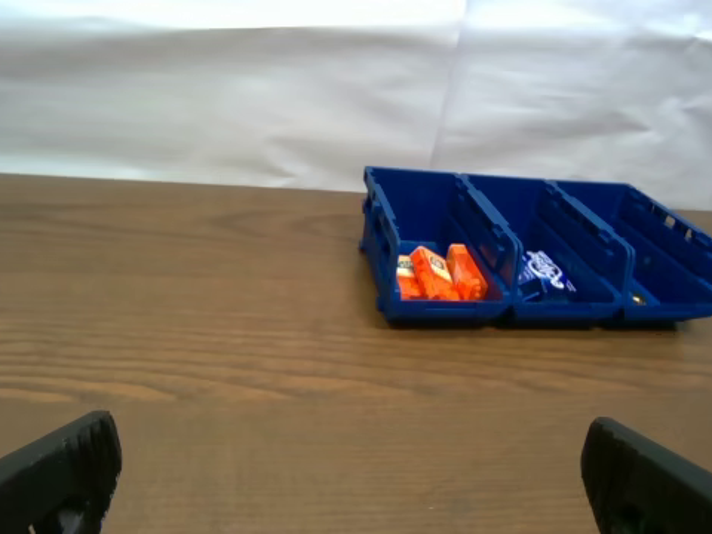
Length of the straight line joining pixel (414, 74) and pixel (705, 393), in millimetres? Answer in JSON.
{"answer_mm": 429}
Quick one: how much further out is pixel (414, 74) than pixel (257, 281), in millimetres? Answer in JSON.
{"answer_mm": 143}
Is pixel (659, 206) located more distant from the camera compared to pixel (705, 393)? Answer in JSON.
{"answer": true}
